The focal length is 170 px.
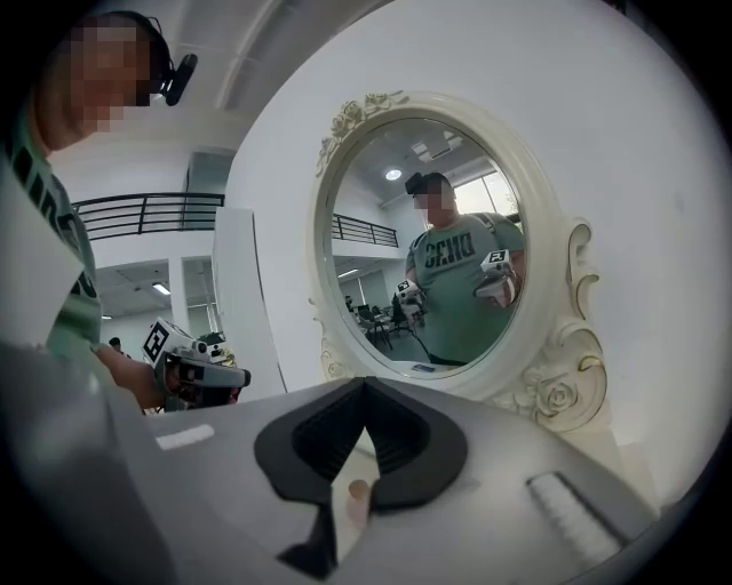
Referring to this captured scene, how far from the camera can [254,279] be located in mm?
1027

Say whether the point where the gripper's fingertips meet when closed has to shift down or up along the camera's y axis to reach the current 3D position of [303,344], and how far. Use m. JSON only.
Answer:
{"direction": "down", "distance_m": 0.158}

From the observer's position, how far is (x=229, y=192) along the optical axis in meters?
2.125

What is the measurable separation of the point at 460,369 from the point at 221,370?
383 mm

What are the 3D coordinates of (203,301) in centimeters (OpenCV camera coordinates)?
(-404.9, 20.8, 340.3)

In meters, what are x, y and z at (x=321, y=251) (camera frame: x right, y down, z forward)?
(-0.126, -0.120, 0.491)

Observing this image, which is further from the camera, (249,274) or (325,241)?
(249,274)

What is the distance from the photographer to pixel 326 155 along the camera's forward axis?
1.257ft

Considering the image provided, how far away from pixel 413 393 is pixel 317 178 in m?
0.530

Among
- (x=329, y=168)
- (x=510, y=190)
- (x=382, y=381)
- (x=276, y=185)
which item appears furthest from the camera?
(x=276, y=185)

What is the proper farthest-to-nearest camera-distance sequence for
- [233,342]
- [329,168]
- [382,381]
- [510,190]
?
[233,342] > [329,168] > [510,190] > [382,381]

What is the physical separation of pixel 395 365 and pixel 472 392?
18.4cm

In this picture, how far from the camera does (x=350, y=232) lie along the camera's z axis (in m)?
0.438

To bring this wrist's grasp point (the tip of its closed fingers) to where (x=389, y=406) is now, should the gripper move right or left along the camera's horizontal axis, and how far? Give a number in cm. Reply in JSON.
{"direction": "right", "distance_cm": 2.0}

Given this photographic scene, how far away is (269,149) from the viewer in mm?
764

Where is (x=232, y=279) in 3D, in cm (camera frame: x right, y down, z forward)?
(-82.1, -8.3, 92.4)

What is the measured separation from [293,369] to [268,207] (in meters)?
0.876

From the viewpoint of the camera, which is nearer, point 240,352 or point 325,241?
point 325,241

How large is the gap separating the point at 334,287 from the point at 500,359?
421 millimetres

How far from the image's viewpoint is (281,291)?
2.538ft

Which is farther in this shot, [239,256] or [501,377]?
[239,256]

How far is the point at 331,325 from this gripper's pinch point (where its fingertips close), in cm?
37.7

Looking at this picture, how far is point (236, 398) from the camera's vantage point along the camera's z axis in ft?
0.684

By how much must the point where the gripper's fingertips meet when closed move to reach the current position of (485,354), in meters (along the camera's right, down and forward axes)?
(0.211, 0.052, 0.144)

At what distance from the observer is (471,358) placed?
27.2cm

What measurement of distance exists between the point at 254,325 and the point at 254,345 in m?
0.130

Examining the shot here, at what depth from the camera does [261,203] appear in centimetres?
89.4
